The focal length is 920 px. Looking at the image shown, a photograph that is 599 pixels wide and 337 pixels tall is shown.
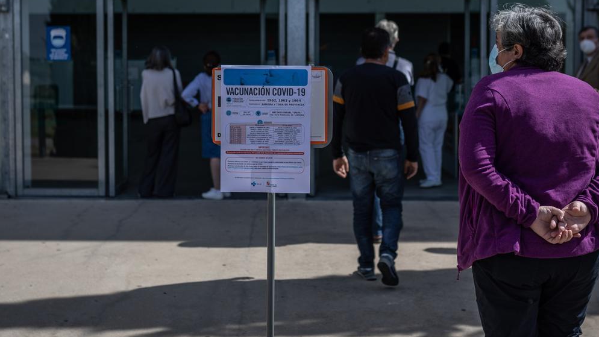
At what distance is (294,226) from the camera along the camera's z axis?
8.51 m

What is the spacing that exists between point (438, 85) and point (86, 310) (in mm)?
6814

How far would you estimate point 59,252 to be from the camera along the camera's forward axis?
736cm

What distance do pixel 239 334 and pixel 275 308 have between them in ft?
1.82

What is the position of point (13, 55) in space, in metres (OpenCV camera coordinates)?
(-3.14, -1.25, 10.09)

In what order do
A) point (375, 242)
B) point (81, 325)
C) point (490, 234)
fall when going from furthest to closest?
point (375, 242) → point (81, 325) → point (490, 234)

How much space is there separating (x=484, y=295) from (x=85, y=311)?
3.11 m

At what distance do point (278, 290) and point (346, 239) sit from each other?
1.86m

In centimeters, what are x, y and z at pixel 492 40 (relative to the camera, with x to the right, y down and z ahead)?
(212, -141, 1004)

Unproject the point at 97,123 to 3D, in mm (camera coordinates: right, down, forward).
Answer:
(-2256, -505, 10239)

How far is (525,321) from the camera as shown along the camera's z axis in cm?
318

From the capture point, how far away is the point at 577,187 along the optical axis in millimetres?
3173

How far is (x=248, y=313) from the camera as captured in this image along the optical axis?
18.3 feet

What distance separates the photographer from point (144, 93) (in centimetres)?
1023

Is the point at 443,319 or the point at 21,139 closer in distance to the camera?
the point at 443,319

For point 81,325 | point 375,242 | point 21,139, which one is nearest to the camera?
point 81,325

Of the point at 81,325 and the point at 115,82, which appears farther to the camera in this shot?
the point at 115,82

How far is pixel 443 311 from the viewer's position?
18.4 ft

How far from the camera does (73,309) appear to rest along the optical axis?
5669 millimetres

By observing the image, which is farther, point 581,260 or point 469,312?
point 469,312

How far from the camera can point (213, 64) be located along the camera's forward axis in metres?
10.1

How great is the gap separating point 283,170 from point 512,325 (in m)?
1.27

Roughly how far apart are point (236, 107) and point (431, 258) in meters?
3.56
